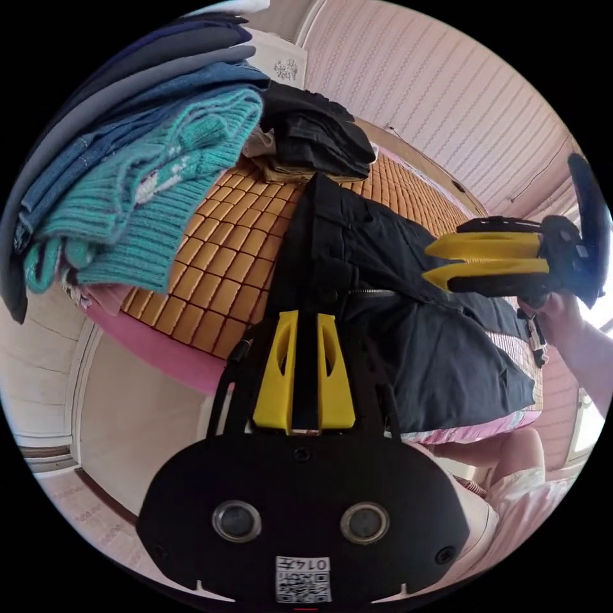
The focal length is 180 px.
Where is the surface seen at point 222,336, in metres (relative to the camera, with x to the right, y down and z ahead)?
(-0.081, 0.022, 0.159)

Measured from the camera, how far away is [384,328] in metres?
0.19

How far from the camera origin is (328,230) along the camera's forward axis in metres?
0.22

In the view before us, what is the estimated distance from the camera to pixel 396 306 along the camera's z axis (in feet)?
0.65

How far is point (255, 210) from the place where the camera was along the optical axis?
0.737ft

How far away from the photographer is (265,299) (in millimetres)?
182

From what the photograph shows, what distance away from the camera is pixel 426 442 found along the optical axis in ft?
0.67

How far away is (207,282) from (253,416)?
0.524 ft

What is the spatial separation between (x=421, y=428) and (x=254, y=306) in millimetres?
255

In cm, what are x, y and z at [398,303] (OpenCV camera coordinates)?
(10.8, -1.1, 19.8)

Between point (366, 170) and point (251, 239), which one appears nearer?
point (251, 239)

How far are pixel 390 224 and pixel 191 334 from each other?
0.33 meters

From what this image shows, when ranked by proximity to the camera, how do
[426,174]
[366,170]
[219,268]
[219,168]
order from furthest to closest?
[426,174], [366,170], [219,268], [219,168]

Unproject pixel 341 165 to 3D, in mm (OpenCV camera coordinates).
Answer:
(63, -274, 264)

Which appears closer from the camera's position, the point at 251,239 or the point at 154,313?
the point at 154,313

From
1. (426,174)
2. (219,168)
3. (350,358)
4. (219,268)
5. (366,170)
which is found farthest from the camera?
(426,174)

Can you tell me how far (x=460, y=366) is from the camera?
204 millimetres

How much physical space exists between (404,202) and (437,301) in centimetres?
30.4

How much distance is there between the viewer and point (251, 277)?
18.7 centimetres

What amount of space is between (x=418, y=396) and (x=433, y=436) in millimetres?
117

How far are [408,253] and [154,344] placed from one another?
36.7 cm

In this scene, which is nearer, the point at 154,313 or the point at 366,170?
the point at 154,313

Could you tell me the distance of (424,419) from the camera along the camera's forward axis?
7.00 inches
